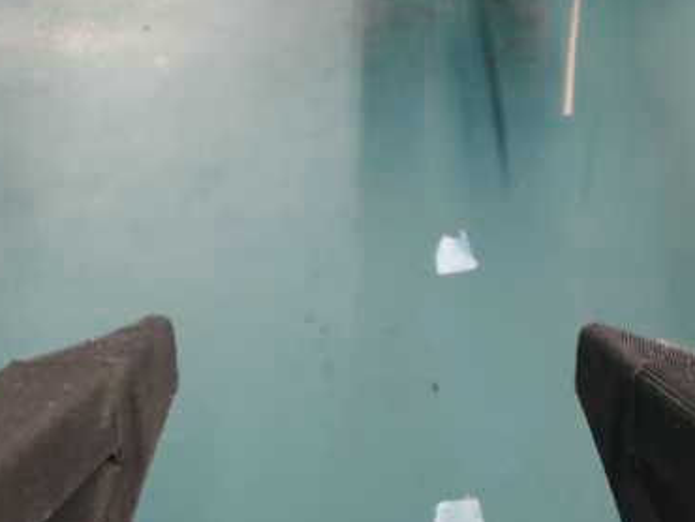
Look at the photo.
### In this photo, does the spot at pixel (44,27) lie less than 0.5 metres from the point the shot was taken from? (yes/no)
yes

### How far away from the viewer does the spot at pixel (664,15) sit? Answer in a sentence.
From where the picture was taken, the spot at pixel (664,15) is about 0.336 metres away.

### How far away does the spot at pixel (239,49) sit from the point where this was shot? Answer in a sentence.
The distance from the camera to the spot at pixel (239,49) is 0.331 metres.

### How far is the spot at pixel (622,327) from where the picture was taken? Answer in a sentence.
The camera is separated from the spot at pixel (622,327) by 0.279 metres.

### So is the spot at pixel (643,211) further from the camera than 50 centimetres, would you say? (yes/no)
no

